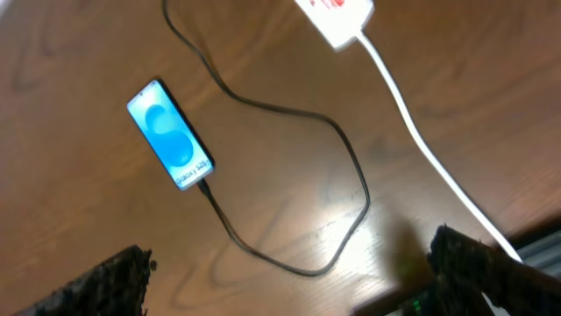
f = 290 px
At what distance from the camera does the phone at (159, 117) appear?
42.0 cm
How long is the phone at (159, 117) in actual size?
15.7 cm
